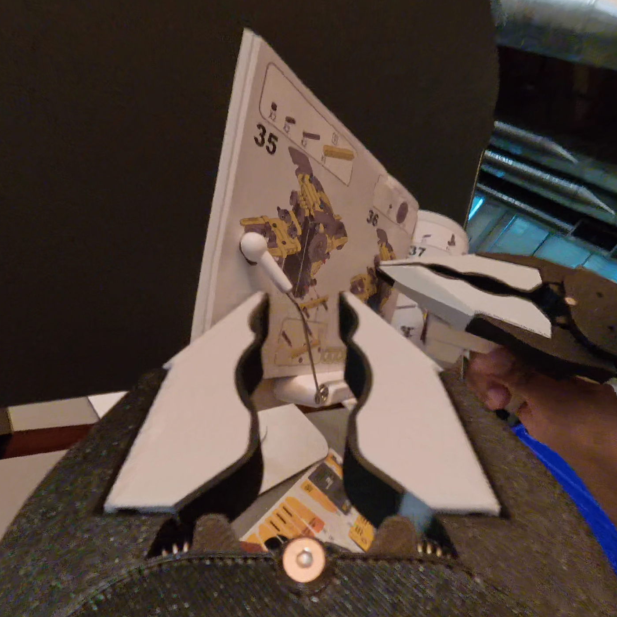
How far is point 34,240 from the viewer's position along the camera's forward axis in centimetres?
9.6

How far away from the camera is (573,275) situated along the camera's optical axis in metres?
0.23

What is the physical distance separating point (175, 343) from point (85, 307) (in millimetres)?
34

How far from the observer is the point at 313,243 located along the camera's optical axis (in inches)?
7.05

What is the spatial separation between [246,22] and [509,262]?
196mm

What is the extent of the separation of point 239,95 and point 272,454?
0.982ft

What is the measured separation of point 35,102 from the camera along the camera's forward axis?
92 mm

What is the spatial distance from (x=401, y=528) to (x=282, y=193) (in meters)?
0.14

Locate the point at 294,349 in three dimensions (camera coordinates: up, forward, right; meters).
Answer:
(-0.023, 0.182, -0.007)

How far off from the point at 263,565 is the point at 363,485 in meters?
0.03

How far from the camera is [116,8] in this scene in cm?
10.3

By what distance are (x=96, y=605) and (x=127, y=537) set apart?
11mm

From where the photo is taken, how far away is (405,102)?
22.3 cm

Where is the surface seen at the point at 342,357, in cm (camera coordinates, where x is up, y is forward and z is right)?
(-3.2, 21.7, 2.1)

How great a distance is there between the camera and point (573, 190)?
15.315 feet

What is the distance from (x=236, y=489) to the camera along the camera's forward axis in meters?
0.07

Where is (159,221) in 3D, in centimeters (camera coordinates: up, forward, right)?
(2.8, 12.2, -5.0)

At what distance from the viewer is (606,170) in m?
3.94
